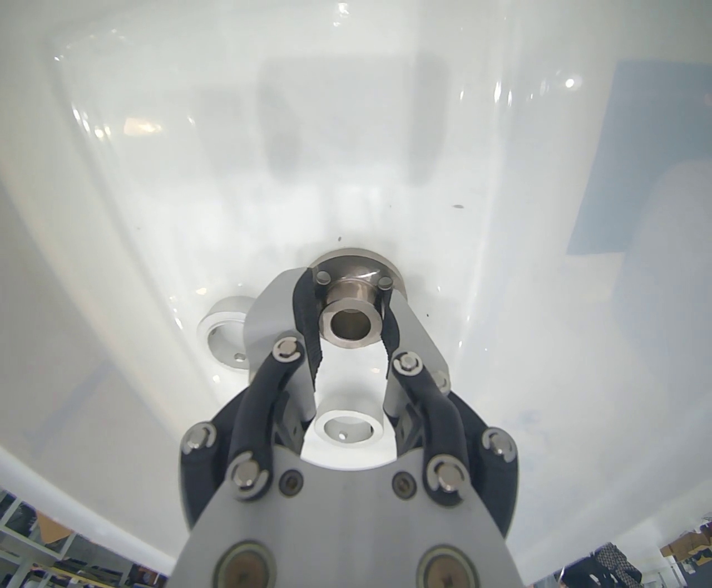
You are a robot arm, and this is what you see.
**Question:** Which one is closer to the lens, pixel (492,37) or pixel (201,391), in this image?
[A] pixel (492,37)
[B] pixel (201,391)
**Answer:** [A]

**Question:** Which is farther out, pixel (461,286) or pixel (81,394)?
[A] pixel (81,394)
[B] pixel (461,286)
**Answer:** [A]

**Question:** What's the z-distance of pixel (424,267) from the camera?
[A] 12.7 centimetres
[B] 26.4 centimetres
[C] 6.1 centimetres
**Answer:** [A]

**Question:** What distance is pixel (302,284) from the camera at?
[A] 25.2 centimetres
[B] 11.6 centimetres
[C] 5.4 centimetres
[D] 54.6 centimetres
**Answer:** [B]

**Question:** What's the depth to pixel (384,180)?
[A] 10.7 centimetres
[B] 15.5 centimetres
**Answer:** [A]

**Question:** What's the length of the vector from pixel (302,284) to pixel (461,286)?
[A] 13.7 centimetres
[B] 7.8 centimetres
**Answer:** [B]

